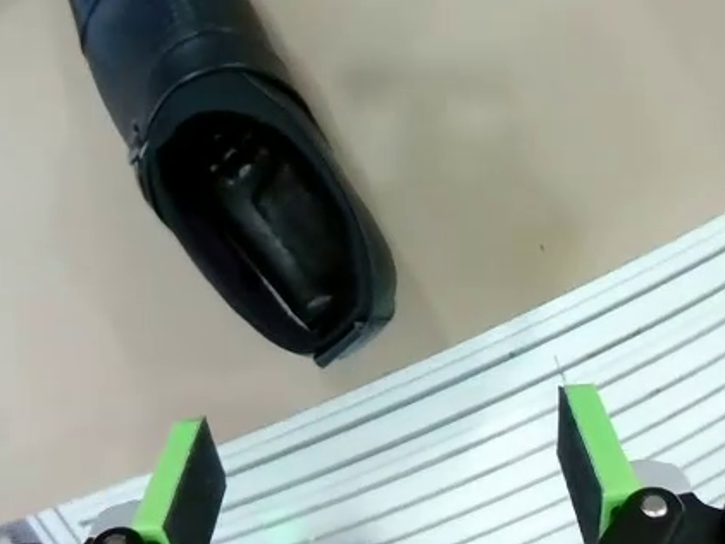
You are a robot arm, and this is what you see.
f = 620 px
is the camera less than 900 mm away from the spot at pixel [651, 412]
yes
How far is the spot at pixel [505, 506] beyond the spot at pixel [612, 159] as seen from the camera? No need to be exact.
204 mm
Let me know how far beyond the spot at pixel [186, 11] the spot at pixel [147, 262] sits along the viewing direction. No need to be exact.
90 mm
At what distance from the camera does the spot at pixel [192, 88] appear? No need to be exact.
220 mm
